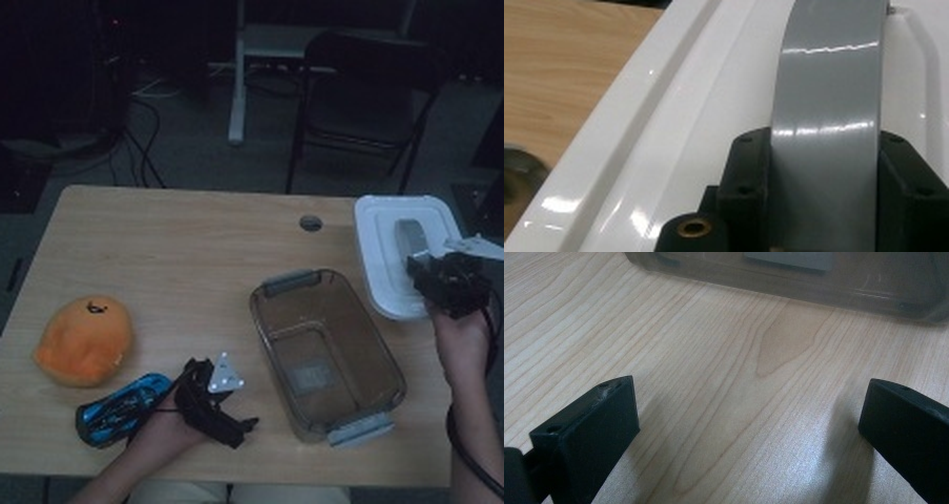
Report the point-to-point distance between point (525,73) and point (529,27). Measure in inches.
~3.4 inches
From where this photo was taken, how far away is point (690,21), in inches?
~7.1 inches
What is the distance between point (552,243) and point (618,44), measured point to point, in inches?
~15.2 inches
